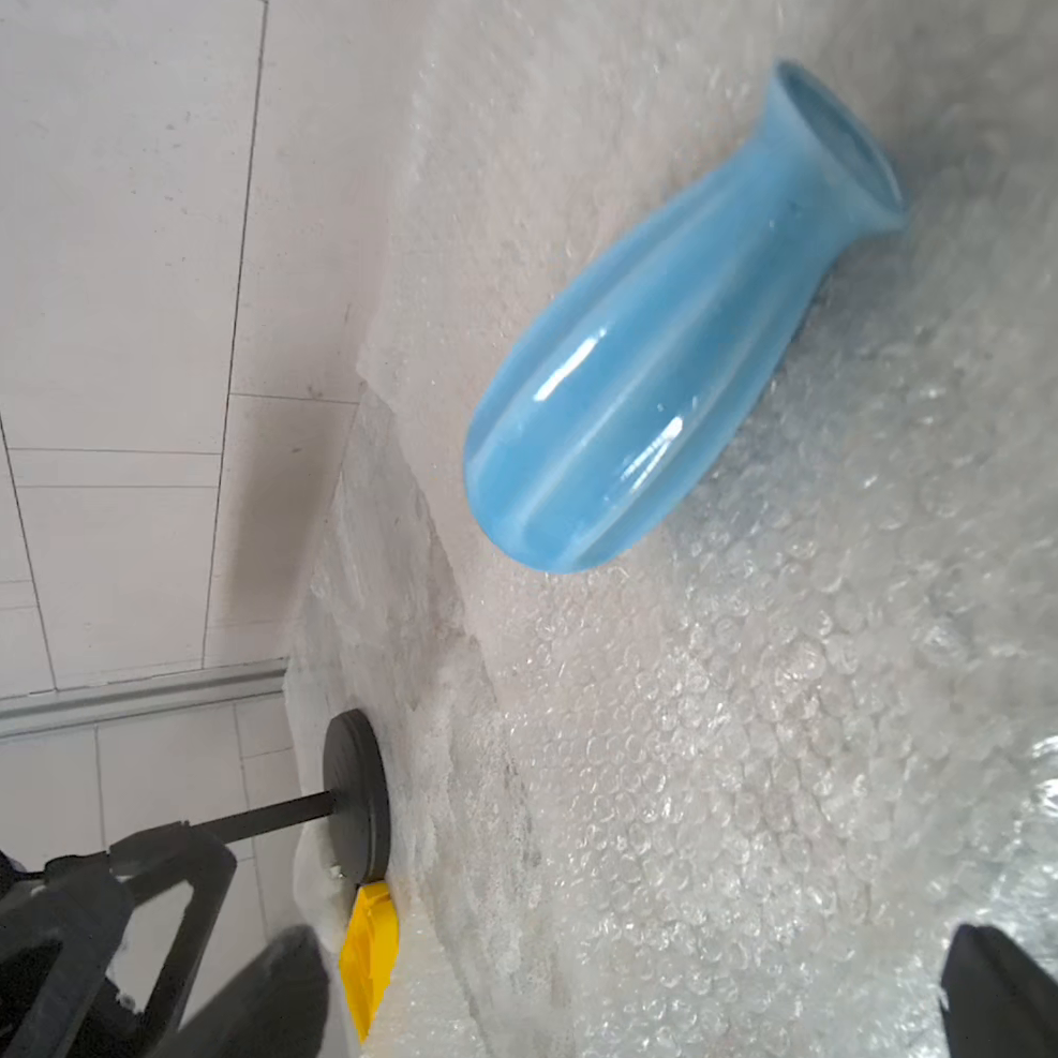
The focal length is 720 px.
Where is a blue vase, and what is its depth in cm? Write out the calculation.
Pixel: (673, 329)
Edges: (598, 258), (755, 404)
Size in pixels = √((755 − 598)² + (404 − 258)²) = 214 px
Actual size ≈ 4.6 cm
Depth = focal length × actual size / size in pixels = 720 × 4.6 / 214 = 15.5 cm
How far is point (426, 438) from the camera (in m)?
0.395
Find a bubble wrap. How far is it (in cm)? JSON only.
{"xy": [864, 699], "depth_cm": 17.6}
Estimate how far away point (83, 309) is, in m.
0.418
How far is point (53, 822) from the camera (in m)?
0.677
